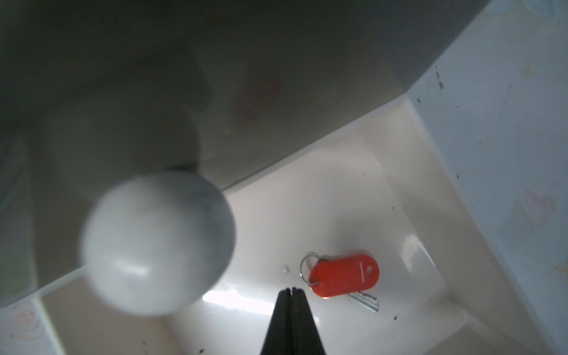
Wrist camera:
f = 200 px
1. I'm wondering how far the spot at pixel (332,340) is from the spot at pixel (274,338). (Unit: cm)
They're about 10.1 cm apart.
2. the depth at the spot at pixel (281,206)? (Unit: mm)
146 mm from the camera.
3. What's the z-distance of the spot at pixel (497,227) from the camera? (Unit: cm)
21.7 cm.
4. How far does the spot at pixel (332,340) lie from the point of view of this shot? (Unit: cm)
14.1 cm, roughly.
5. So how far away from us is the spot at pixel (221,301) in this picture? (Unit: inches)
It's roughly 5.5 in from the lens.
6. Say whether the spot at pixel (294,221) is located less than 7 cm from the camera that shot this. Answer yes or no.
no
